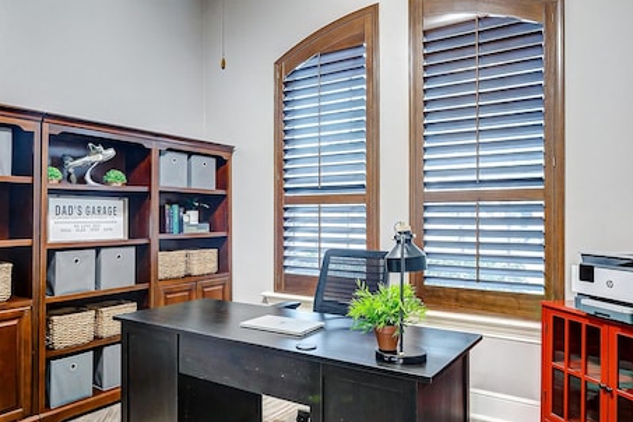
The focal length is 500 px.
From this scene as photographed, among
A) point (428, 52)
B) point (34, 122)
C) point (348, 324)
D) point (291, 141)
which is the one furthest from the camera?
point (291, 141)

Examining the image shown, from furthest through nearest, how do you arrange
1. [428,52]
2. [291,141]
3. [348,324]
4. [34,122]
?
[291,141] → [428,52] → [34,122] → [348,324]

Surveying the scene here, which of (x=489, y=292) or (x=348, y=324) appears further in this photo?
(x=489, y=292)

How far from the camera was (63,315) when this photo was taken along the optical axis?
2961 millimetres

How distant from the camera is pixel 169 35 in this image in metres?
4.15

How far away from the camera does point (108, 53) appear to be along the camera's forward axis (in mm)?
3675

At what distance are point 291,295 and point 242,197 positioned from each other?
0.95m

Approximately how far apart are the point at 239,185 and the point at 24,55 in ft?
5.90

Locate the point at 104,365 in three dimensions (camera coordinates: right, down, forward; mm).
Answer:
(-1390, 1009, 3162)

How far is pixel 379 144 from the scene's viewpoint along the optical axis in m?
3.46

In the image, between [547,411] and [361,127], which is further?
[361,127]

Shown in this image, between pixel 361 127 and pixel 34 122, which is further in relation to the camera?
pixel 361 127

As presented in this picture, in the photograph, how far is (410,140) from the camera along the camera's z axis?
333cm

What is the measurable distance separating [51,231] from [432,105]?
252 cm

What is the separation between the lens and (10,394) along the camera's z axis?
8.70 feet

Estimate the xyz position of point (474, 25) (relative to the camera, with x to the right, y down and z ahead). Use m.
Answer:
(0.97, -1.14, 3.13)

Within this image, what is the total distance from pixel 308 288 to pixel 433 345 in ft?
6.18

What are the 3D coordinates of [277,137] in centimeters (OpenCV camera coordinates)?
(-32, -59, 397)

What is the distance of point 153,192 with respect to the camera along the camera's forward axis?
346cm

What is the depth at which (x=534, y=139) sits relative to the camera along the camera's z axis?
9.69 ft

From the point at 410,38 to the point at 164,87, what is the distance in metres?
2.04

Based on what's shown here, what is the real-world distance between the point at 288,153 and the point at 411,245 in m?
2.19

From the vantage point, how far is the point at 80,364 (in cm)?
300
